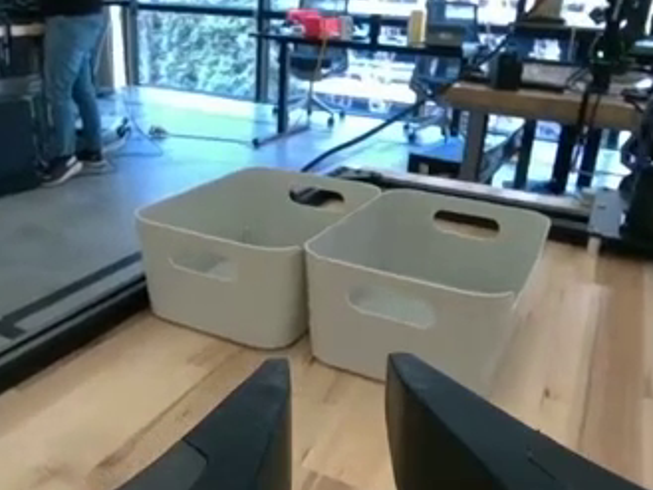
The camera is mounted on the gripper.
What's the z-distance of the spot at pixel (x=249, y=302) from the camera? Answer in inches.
17.5
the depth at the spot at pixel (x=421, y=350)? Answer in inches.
16.0
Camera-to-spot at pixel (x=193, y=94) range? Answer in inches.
187.8
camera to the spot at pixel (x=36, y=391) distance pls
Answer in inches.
15.3
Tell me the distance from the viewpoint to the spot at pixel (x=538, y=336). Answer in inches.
20.1
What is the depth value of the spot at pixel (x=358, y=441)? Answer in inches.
14.6
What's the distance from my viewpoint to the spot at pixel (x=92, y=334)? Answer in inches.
17.8
